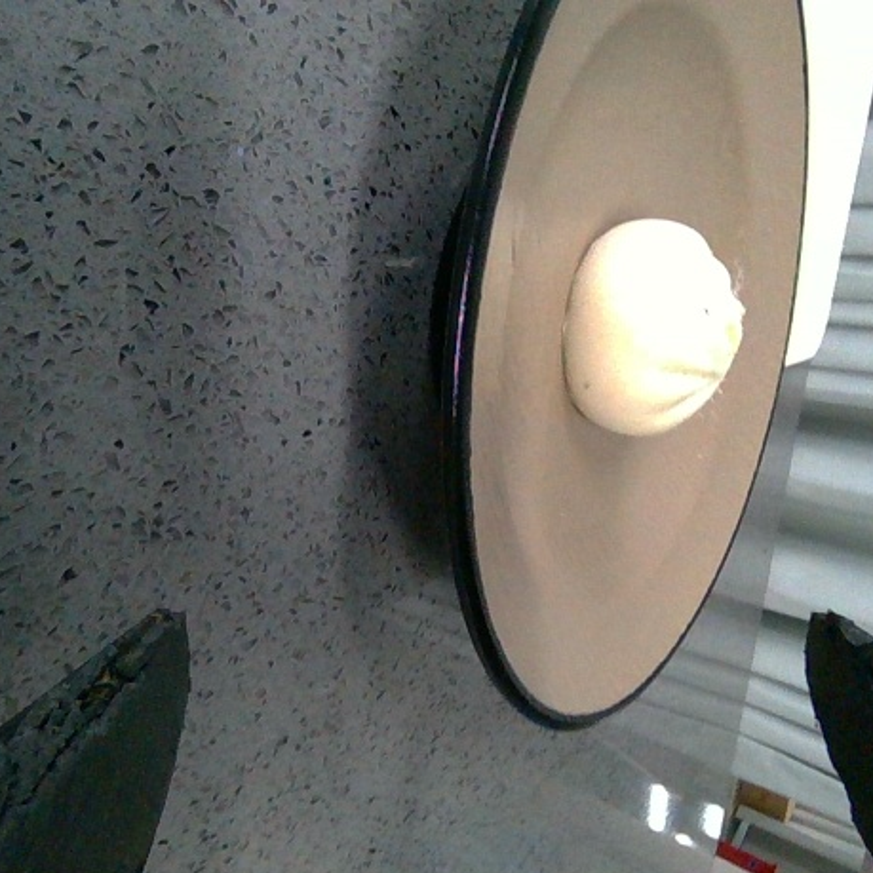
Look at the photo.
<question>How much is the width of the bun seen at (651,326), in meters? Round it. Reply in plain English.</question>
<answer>Side to side, the width of the bun seen at (651,326) is about 0.05 m.</answer>
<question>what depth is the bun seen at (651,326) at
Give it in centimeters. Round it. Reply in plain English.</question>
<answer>Relative to the camera, the bun seen at (651,326) sits at a depth of 19 cm.</answer>
